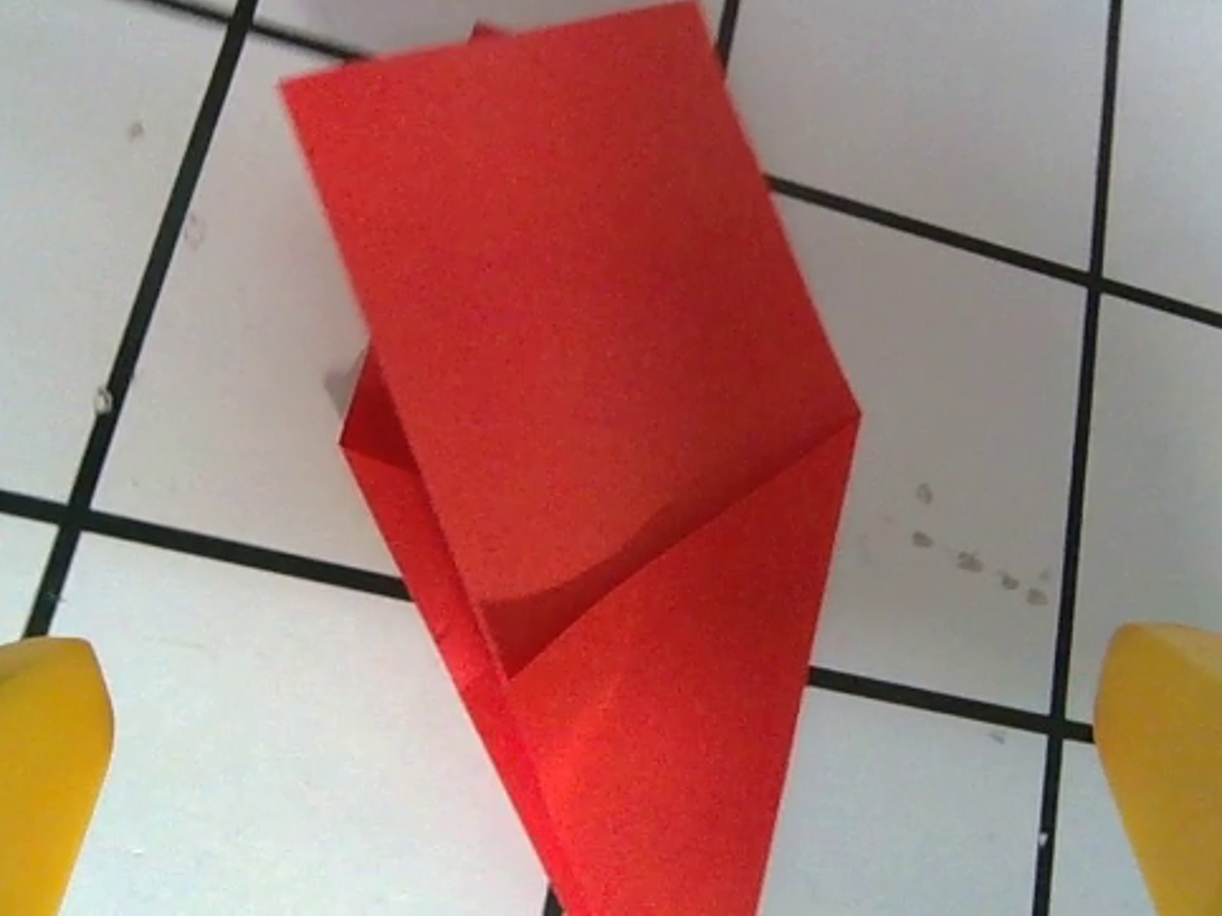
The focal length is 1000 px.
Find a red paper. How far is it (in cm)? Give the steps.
Position in the image: (603, 423)
Opposite edges: (449, 49), (768, 851)
Span in pixels = √((768 − 449)² + (851 − 49)²) = 863 px
True span ≈ 15.8 cm
Depth = focal length × true span / span in pixels = 1000 × 15.8 / 863 = 18.3 cm
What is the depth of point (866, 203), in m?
0.224
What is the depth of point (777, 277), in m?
0.211
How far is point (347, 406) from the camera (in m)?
0.190
